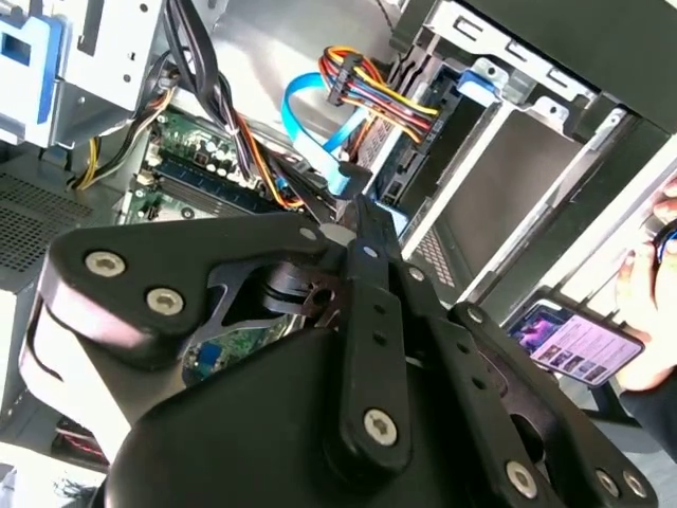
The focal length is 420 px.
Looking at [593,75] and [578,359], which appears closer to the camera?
[593,75]

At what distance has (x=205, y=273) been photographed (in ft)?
0.269

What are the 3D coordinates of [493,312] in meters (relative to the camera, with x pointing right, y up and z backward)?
(0.087, -0.034, -0.233)

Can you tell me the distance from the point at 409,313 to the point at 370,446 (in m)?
0.053

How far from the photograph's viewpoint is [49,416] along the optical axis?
33.8 centimetres

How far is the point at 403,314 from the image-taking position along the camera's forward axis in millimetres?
112

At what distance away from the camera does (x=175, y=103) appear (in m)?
0.337

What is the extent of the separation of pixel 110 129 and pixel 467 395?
25.2cm

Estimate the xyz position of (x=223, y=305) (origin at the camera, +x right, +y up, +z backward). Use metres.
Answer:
(-0.027, -0.013, -0.098)

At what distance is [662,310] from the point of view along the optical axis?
396 millimetres

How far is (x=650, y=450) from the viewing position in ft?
2.524

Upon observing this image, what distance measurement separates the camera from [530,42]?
166 millimetres

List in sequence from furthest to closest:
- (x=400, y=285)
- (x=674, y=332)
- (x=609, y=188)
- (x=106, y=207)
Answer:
(x=674, y=332) > (x=106, y=207) > (x=609, y=188) > (x=400, y=285)

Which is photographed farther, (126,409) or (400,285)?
(400,285)

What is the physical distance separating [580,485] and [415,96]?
171 millimetres

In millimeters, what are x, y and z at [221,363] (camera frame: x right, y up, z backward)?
(-129, -125, -465)

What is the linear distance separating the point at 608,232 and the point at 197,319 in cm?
44.2

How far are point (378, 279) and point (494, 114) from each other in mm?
130

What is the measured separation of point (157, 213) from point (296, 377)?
34.6 centimetres

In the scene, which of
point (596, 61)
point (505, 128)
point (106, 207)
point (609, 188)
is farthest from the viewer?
point (106, 207)

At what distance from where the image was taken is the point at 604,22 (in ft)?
0.530

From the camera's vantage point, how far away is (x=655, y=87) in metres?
0.173

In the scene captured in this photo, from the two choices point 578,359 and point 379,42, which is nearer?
point 379,42
